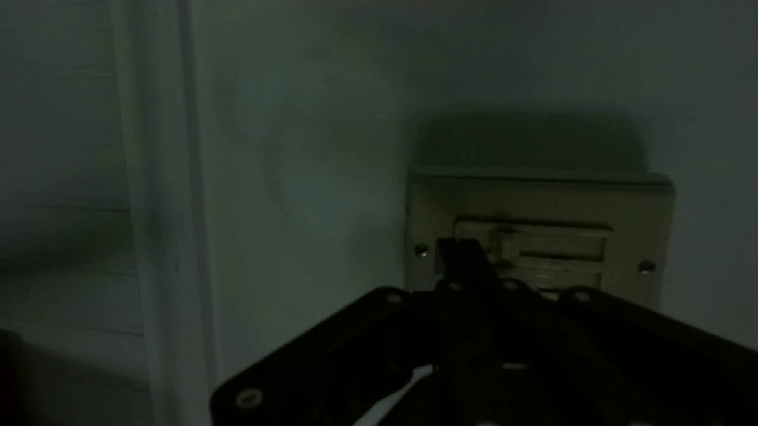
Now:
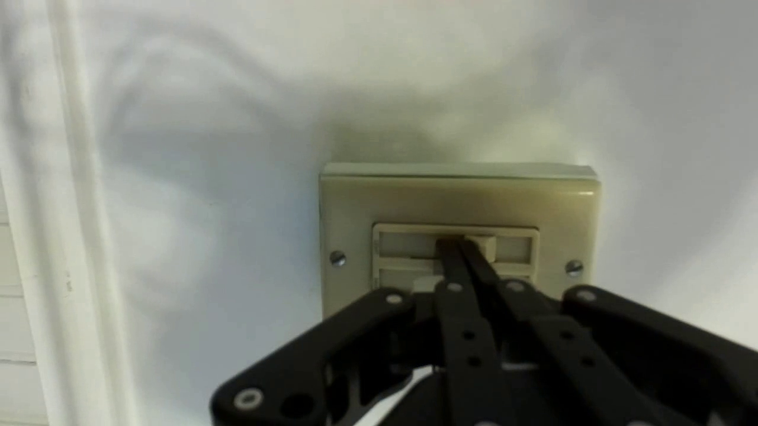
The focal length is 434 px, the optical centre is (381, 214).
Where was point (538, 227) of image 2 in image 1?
[611, 228]
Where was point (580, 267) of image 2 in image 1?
[652, 267]
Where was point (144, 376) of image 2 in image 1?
[234, 353]
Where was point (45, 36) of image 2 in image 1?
[173, 50]
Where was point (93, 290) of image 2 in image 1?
[197, 272]
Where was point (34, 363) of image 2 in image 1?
[141, 336]
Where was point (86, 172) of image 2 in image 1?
[198, 168]
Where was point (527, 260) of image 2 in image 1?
[600, 259]
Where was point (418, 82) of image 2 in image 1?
[501, 93]
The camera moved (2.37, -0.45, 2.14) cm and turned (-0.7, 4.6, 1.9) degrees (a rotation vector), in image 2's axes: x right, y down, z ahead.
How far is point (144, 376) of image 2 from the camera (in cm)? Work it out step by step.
Same point in image 1: (234, 353)
Lens distortion: small
Corrected for the turn = (234, 353) rotated by (0.7, -4.6, -1.9) degrees = (199, 357)
Parallax in x = 199 - 144 = 55 px
Pixels from centre = 199 - 381 = -182 px
Depth = (focal length · move right - pixels from centre · move ahead) / parallax = (434 · 2.37 - (-182) · 2.14) / 55 = (1028.58 - (-389.48)) / 55 = 1418.06 / 55 = 25.8 cm
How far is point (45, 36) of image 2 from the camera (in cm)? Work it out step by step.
Same point in image 1: (173, 50)
Lens distortion: small
Corrected for the turn = (173, 50) rotated by (0.7, -4.6, -1.9) degrees = (121, 44)
Parallax in x = 121 - 45 = 76 px
Pixels from centre = 121 - 381 = -260 px
Depth = (focal length · move right - pixels from centre · move ahead) / parallax = (434 · 2.37 - (-260) · 2.14) / 76 = (1028.58 - (-556.4)) / 76 = 1584.98 / 76 = 20.9 cm
